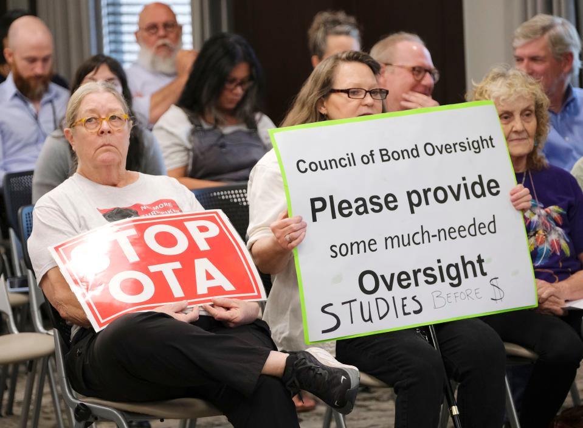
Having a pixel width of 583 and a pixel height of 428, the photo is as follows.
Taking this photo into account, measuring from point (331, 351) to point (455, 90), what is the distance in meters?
7.87

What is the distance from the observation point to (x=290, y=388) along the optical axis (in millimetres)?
4910

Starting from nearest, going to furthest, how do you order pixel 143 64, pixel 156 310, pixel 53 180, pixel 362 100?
1. pixel 156 310
2. pixel 362 100
3. pixel 53 180
4. pixel 143 64

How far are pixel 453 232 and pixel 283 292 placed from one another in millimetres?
616

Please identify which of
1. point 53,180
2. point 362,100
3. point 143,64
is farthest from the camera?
point 143,64

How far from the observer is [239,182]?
353 inches

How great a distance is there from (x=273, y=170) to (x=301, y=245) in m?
0.54

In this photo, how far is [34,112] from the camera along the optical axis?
10.7 metres

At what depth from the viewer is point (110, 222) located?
5504mm

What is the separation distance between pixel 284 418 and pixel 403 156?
3.25 ft

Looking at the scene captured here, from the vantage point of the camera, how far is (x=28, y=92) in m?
10.7

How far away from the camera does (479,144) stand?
5.59 m

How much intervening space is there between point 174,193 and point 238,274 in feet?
2.39

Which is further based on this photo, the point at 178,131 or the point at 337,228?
the point at 178,131

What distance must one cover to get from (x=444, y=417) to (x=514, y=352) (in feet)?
1.05

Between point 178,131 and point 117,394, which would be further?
point 178,131

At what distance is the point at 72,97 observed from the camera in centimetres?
591

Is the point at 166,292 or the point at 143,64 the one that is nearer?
the point at 166,292

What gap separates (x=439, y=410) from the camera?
5.20 meters

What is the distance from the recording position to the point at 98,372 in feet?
16.1

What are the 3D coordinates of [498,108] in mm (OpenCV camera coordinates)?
(760, -388, 6609)

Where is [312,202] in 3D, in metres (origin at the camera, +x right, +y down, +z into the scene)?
(0.06, -0.03, 5.16)

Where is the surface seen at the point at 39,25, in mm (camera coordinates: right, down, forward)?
(-1511, -1130, 10766)
